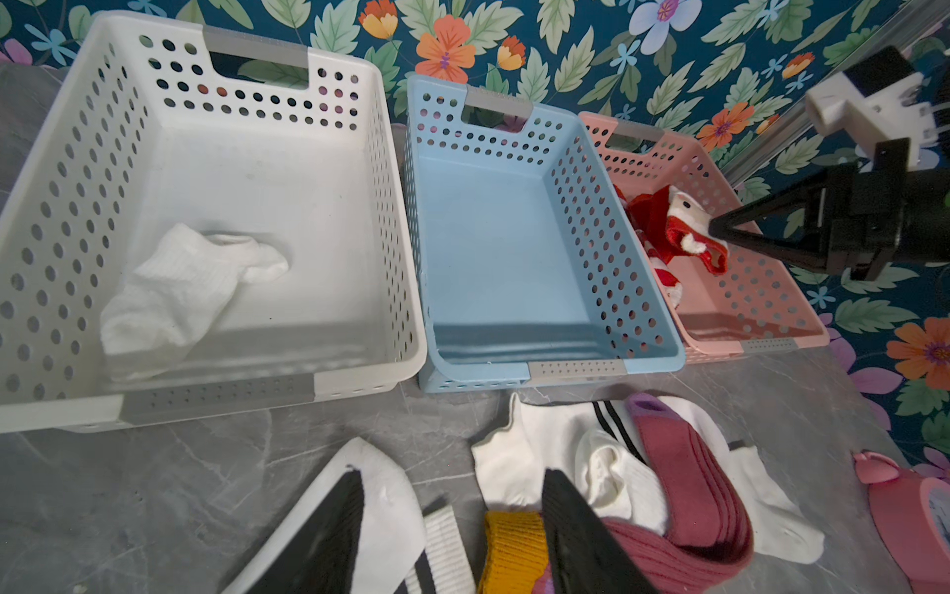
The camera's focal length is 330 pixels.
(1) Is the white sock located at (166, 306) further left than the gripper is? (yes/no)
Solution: yes
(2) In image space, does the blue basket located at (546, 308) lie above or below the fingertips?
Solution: above
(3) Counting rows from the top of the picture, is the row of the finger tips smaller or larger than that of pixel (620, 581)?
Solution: smaller
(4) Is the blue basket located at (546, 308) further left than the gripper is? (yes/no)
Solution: no
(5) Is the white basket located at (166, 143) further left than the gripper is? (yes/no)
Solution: yes
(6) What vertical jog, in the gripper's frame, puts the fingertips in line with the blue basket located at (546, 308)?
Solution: down: 0.080 m
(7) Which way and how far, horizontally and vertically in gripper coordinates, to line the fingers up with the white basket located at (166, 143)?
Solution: left: 0.268 m, then up: 0.070 m
